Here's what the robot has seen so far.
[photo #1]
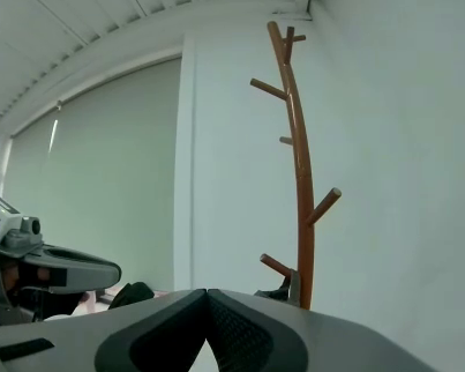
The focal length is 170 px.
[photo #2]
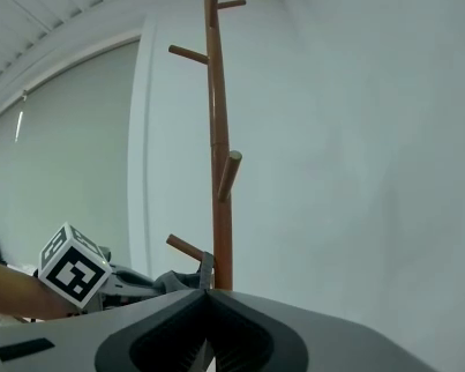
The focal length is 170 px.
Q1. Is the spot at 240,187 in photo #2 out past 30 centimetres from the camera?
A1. yes

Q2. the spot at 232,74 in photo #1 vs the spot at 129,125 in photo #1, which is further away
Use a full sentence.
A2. Of the spot at 232,74 in photo #1 and the spot at 129,125 in photo #1, the more distant from the viewpoint is the spot at 129,125 in photo #1.

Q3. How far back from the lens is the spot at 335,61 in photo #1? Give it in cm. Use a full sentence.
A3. The spot at 335,61 in photo #1 sits 77.0 centimetres from the camera.

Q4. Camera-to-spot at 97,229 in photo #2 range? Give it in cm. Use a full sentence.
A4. As far as I can tell, the spot at 97,229 in photo #2 is 80.1 centimetres from the camera.

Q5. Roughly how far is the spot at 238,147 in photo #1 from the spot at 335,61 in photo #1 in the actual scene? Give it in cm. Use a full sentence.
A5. As the crow flies, the spot at 238,147 in photo #1 to the spot at 335,61 in photo #1 is 70.8 centimetres.

